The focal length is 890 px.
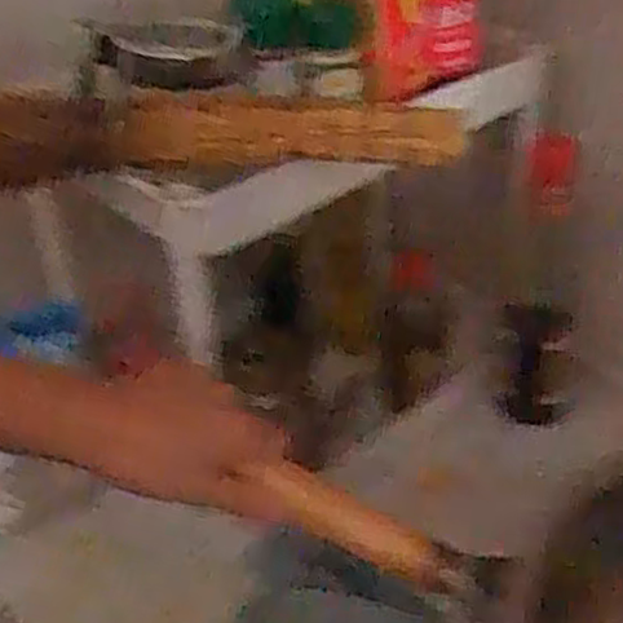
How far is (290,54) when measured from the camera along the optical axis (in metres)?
0.557

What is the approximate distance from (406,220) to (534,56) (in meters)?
0.163

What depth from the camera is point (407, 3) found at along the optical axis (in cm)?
60.2

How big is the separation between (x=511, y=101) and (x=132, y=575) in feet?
1.482

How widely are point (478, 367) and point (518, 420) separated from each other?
0.184 feet

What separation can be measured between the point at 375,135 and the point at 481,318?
0.291 m

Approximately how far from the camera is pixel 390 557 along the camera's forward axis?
0.474 m

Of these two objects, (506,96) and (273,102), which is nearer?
(273,102)

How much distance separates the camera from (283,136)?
493 mm

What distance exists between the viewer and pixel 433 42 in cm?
61.3

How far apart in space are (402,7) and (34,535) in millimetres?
473

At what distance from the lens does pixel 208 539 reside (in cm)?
71.0

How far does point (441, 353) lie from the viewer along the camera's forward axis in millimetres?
750

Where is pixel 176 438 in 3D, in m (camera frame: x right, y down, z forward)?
(-0.066, 0.063, 0.462)

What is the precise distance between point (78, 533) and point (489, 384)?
0.343 meters

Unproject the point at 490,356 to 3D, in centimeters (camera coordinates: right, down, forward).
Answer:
(15.1, 3.7, 74.0)

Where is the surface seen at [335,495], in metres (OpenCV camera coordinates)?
(0.014, 0.097, 0.480)

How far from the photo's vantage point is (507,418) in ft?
2.453

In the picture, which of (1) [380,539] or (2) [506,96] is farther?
(2) [506,96]

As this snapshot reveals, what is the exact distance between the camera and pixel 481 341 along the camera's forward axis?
73.8cm
